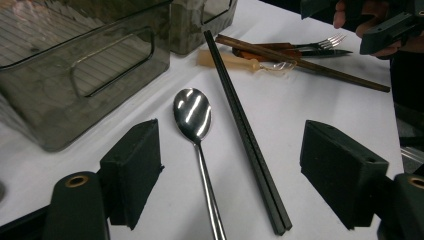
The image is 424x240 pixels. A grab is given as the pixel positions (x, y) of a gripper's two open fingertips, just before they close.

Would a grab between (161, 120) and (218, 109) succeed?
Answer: Yes

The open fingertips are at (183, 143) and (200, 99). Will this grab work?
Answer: No

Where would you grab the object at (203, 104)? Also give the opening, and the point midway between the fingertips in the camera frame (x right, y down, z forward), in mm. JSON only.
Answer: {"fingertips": [[162, 123], [221, 116]], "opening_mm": 56, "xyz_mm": [-17, -1, 201]}

